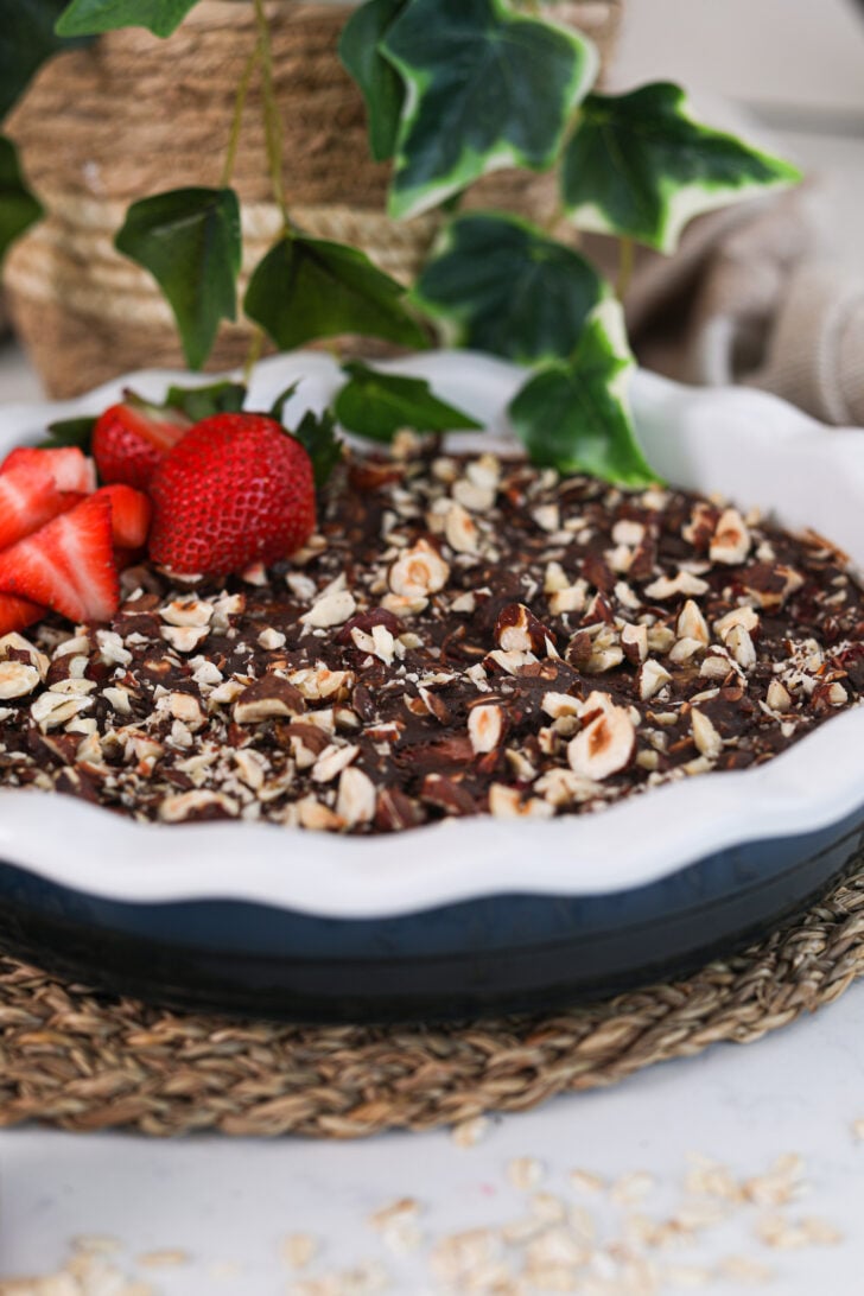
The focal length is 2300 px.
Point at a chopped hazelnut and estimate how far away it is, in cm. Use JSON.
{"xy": [604, 744], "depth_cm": 42.0}
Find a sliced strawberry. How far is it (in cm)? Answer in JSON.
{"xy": [135, 442], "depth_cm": 49.1}
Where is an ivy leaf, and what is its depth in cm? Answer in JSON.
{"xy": [656, 167], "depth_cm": 51.9}
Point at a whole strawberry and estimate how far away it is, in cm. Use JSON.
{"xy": [230, 496], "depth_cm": 47.2}
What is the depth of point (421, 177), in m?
0.503
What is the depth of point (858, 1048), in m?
0.420
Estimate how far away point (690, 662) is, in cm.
45.3
